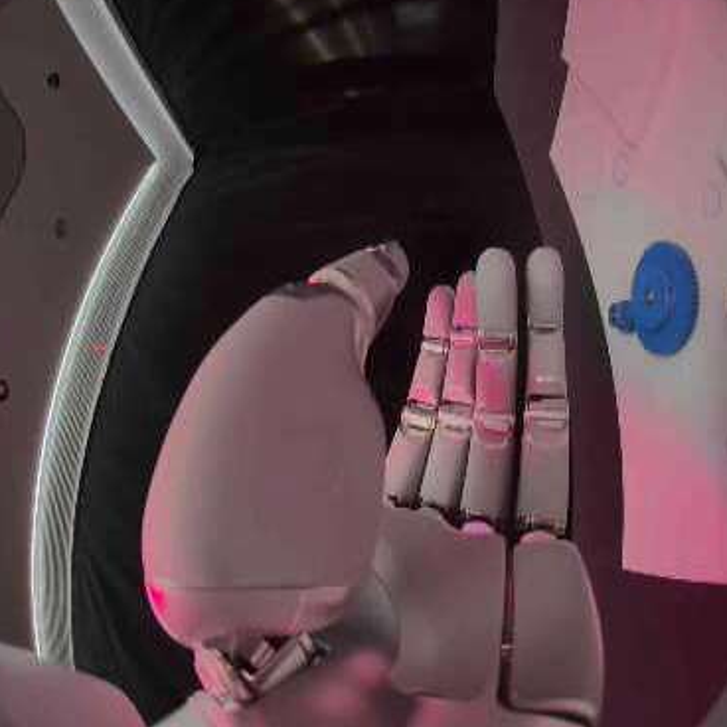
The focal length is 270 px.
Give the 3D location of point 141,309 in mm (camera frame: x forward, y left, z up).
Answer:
(1026, 1079, 201)

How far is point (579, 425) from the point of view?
26.5 centimetres

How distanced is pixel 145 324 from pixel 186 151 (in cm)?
102.9

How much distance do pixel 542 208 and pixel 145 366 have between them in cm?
134.0

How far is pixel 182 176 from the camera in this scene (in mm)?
1298

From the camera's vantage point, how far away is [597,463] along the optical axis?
0.724ft

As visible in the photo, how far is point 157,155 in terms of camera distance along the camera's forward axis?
45.28 inches

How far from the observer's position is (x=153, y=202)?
3.804 feet

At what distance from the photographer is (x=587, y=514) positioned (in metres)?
0.223

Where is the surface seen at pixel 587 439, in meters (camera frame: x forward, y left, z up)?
(0.244, -0.261, -0.074)

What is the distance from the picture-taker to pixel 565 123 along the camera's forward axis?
0.227m

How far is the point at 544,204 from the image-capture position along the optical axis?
14.43 inches

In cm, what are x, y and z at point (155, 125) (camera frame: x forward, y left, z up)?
(110.1, 130.5, 117.4)

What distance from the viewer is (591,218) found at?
0.209 meters
